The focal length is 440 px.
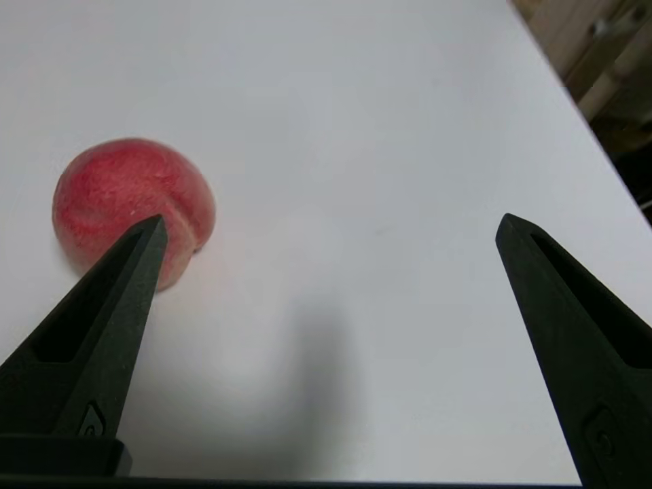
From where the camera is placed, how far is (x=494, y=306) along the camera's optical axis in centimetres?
27.1

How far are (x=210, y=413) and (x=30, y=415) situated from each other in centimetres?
14.7

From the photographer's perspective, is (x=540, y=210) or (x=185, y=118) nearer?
(x=185, y=118)

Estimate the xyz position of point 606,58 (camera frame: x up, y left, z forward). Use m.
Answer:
(0.530, -0.797, 1.327)

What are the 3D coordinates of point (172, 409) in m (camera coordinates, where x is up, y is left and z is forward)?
(-0.077, 0.072, 0.199)

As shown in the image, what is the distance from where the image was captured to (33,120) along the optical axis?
0.277m

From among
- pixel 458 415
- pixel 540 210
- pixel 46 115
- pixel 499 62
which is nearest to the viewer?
pixel 458 415

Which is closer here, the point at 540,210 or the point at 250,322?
the point at 250,322

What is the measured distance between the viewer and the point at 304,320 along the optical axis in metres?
0.239

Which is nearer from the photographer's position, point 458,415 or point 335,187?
point 458,415

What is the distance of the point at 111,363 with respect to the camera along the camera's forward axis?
8.6cm

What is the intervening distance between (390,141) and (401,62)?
10.7cm

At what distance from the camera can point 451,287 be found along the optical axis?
0.272 m

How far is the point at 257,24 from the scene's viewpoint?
387 millimetres

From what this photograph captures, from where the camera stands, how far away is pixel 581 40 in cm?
136.9

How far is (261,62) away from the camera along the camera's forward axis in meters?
0.357

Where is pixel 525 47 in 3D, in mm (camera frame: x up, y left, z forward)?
(196, -197, 456)

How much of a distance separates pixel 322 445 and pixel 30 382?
0.525 ft

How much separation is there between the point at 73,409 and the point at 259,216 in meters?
0.206

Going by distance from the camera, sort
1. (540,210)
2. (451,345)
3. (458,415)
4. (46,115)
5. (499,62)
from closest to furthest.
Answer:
(458,415) < (451,345) < (46,115) < (540,210) < (499,62)

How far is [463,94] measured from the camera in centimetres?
38.8

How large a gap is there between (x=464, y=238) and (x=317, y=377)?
5.45 inches

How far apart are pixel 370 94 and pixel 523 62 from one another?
0.178 meters
